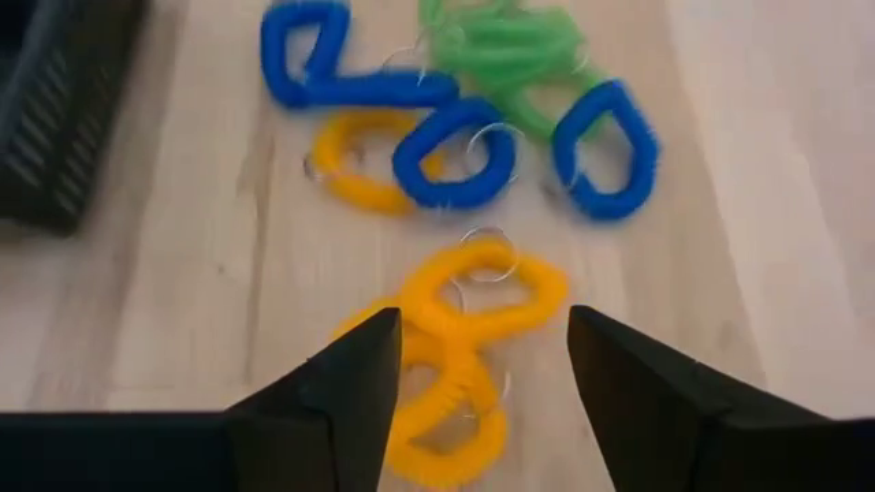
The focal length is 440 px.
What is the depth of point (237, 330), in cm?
16.2
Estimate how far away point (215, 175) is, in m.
0.18
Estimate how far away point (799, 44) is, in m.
0.22
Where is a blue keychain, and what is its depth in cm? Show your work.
Position in the image: (603, 205)
Endpoints: (574, 106), (639, 206)
Span in the image = sqrt((639 - 574)^2 + (206 - 106)^2) = 119 px
True span: about 4.9 cm
Distance from the camera = focal length * true span / span in the image = 440 * 4.9 / 119 = 18.1 cm
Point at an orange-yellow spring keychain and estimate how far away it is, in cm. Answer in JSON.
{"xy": [445, 332], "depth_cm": 15.1}
